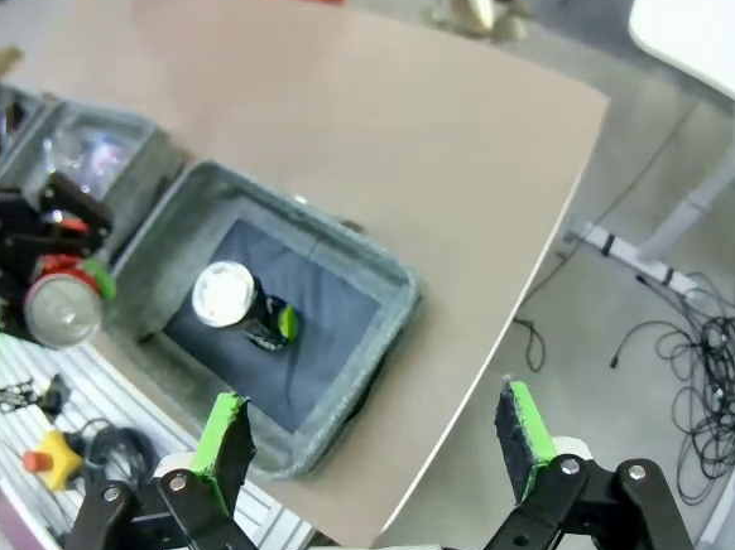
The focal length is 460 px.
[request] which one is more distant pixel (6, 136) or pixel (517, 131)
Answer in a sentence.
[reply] As for pixel (6, 136) and pixel (517, 131), the farther away is pixel (6, 136).
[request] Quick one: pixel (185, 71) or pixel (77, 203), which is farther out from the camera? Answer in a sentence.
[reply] Of pixel (77, 203) and pixel (185, 71), the one farther from the camera is pixel (185, 71).
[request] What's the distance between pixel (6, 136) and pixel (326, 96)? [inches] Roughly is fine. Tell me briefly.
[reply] Pixel (6, 136) and pixel (326, 96) are 27 inches apart.
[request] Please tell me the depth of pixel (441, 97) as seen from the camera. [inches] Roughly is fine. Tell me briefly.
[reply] By my estimate, pixel (441, 97) is 21 inches from the camera.
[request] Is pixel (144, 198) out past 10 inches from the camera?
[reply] Yep.
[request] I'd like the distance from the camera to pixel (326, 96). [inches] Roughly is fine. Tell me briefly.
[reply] Pixel (326, 96) is at a depth of 22 inches.
